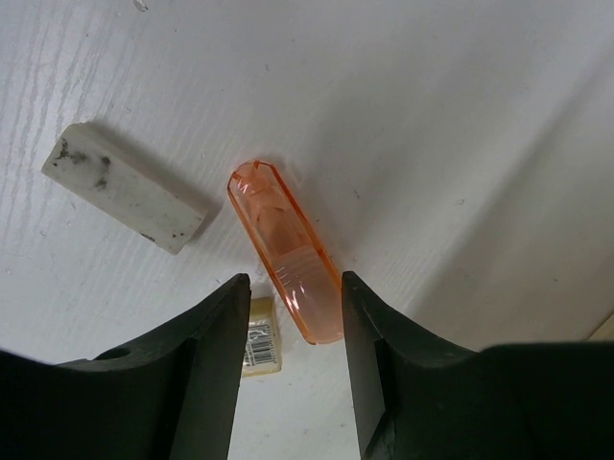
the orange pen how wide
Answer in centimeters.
2.4
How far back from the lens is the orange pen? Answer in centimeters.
14.7
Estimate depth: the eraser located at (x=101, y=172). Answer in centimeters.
13.0
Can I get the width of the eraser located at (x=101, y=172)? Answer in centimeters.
2.2
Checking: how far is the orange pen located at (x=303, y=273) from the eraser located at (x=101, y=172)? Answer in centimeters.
8.0
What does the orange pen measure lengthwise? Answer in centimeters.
8.0
